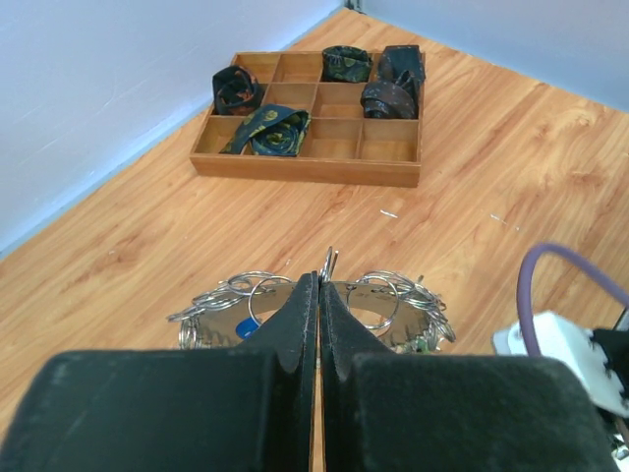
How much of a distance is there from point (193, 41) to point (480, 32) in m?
0.529

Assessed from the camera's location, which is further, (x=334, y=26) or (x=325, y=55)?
(x=334, y=26)

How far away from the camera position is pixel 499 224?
1.691ft

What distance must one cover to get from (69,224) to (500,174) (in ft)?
2.201

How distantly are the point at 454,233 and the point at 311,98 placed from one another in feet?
1.081

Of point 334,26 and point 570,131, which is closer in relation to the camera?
point 570,131

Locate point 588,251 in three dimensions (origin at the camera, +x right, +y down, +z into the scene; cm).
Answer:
(33.9, 1.5, 48.1)

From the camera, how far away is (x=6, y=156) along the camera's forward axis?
54.5cm

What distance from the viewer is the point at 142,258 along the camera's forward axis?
0.557 meters

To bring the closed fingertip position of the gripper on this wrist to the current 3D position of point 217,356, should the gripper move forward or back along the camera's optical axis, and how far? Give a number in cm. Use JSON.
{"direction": "back", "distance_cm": 11.5}

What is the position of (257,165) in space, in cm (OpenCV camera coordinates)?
(-9.6, -11.1, 57.9)

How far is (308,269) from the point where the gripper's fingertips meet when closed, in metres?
0.367

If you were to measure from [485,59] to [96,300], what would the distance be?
0.758 metres

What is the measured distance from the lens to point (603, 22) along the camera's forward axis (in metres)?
0.578

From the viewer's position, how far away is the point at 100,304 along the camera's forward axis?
1.726 ft

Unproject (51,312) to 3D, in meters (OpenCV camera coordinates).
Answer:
(-0.375, 0.101, 0.529)

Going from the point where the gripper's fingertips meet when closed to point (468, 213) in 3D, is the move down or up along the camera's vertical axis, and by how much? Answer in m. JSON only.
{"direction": "up", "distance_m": 0.054}

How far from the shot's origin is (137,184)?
0.635 meters

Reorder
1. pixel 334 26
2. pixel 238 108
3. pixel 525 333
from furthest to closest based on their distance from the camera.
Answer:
pixel 334 26
pixel 238 108
pixel 525 333

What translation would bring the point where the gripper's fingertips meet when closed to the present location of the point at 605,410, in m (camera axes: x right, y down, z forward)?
(0.185, 0.092, 0.096)

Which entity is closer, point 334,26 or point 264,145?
point 264,145

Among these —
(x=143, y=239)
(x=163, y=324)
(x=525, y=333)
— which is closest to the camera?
(x=525, y=333)

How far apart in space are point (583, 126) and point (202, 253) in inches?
23.93

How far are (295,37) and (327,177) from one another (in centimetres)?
41.2

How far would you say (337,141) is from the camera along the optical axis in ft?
2.039

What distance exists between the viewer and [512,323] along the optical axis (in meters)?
0.447

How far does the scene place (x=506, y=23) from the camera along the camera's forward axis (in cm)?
67.5
